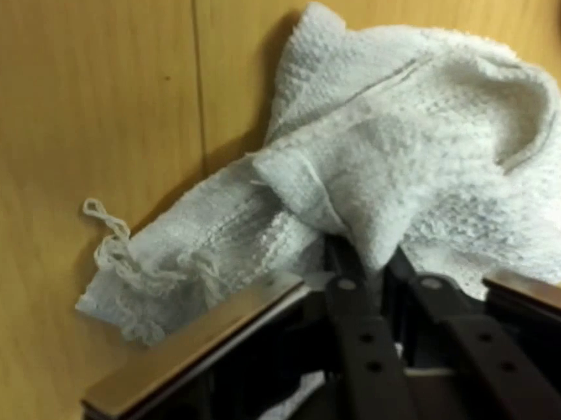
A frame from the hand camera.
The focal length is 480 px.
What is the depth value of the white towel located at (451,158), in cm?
14
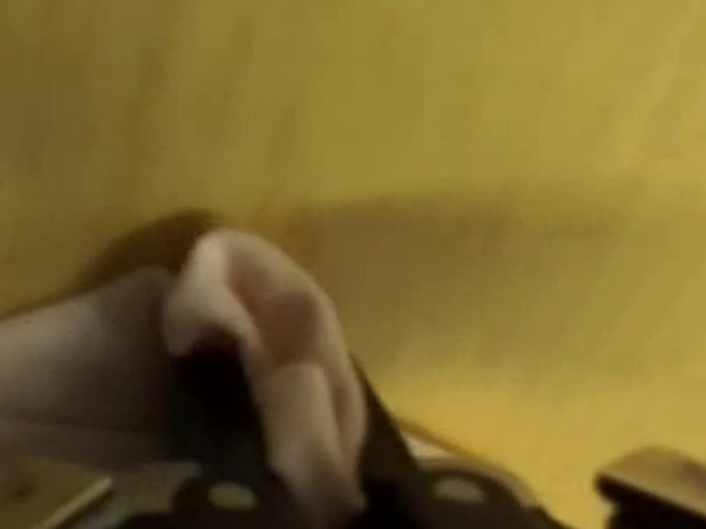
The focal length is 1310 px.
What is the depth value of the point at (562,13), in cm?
15
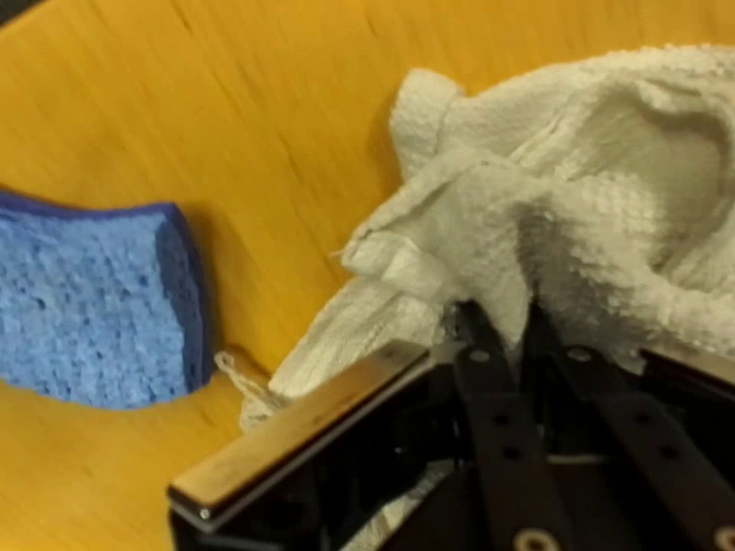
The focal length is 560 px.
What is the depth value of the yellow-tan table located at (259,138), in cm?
16
